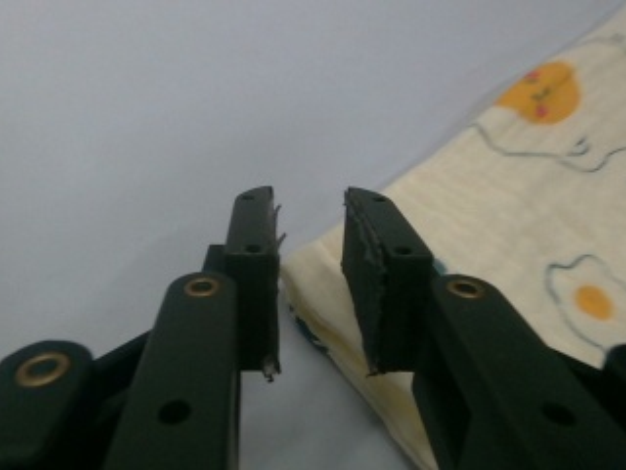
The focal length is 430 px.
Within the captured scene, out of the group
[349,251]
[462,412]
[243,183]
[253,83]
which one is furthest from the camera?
[253,83]

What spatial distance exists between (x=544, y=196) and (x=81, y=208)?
0.15 m

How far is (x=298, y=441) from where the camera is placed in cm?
10.6

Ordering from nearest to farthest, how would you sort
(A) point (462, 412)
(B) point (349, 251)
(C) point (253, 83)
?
1. (A) point (462, 412)
2. (B) point (349, 251)
3. (C) point (253, 83)

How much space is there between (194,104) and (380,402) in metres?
0.12

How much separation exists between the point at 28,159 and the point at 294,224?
95 millimetres

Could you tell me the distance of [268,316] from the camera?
8.0cm

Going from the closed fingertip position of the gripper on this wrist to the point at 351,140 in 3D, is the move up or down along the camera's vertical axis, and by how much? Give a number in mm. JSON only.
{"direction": "up", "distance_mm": 31}

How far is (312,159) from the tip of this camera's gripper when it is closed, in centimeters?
5.0

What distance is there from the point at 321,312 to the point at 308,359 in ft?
0.07

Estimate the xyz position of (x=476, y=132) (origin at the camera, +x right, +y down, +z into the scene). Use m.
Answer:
(0.056, -0.035, 0.150)

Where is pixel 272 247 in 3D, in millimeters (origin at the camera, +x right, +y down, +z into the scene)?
(-8, 2, 83)

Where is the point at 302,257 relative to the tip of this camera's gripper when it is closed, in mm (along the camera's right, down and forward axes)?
(0, 11, 5)

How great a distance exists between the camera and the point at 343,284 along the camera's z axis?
106 millimetres

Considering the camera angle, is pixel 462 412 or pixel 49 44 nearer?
pixel 462 412

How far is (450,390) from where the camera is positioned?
0.07 meters

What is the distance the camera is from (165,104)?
0.16 m

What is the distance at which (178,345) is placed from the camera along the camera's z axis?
60 mm

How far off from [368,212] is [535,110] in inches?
3.70

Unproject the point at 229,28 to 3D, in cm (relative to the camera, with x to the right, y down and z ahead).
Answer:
(-3.7, -9.2, 18.7)

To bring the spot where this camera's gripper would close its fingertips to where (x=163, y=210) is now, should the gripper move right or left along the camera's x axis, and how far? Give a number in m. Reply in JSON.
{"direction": "left", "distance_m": 0.046}

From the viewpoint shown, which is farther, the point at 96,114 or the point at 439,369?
the point at 96,114

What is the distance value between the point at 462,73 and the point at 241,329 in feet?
0.52

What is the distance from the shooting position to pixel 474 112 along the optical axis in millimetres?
173

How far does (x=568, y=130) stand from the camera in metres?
0.15

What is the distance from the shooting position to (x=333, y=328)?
105 mm
